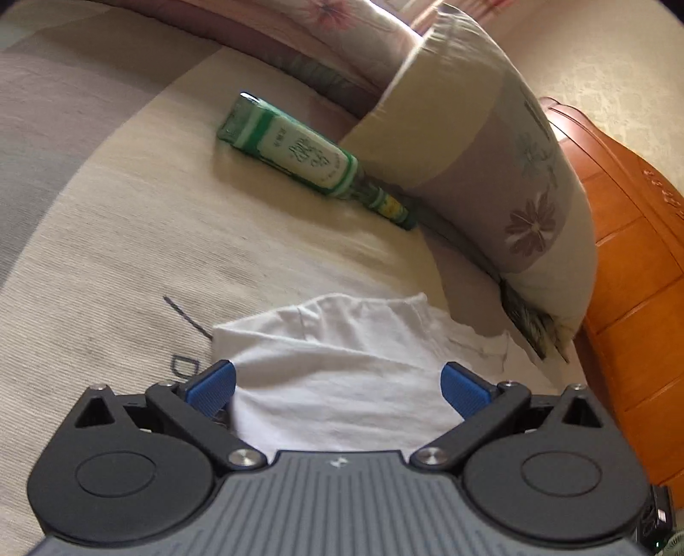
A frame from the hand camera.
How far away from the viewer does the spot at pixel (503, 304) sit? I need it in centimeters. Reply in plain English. Along the camera's viewing axis, the spot at pixel (503, 304) is 41.5 centimeters out.
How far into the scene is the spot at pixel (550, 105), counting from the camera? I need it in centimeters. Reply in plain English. Looking through the camera, the spot at pixel (550, 105) is about 112.4 centimeters away.
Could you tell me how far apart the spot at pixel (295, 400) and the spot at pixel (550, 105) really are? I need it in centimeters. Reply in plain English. The spot at pixel (295, 400) and the spot at pixel (550, 105) are 174.6 centimeters apart.
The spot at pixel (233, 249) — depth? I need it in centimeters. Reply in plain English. Along the camera's viewing axis, the spot at pixel (233, 249) is 16.9 centimeters out.
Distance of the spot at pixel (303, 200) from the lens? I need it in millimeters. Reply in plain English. Looking through the camera, the spot at pixel (303, 200) is about 237 millimeters away.
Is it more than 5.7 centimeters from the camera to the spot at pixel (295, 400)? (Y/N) Y
